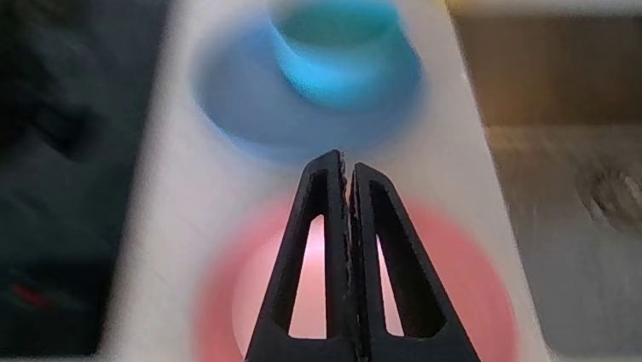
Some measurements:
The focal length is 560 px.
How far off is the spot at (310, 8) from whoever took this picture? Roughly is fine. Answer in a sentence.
The spot at (310, 8) is at a depth of 48 cm.
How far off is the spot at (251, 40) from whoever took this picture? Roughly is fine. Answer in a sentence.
The spot at (251, 40) is at a depth of 50 cm.
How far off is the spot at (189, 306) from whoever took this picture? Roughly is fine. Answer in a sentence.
The spot at (189, 306) is at a depth of 36 cm.
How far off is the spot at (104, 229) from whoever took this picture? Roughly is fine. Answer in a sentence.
The spot at (104, 229) is at a depth of 40 cm.
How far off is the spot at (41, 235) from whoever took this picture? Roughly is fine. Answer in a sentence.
The spot at (41, 235) is at a depth of 39 cm.
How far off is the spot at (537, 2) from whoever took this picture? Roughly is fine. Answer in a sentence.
The spot at (537, 2) is at a depth of 58 cm.
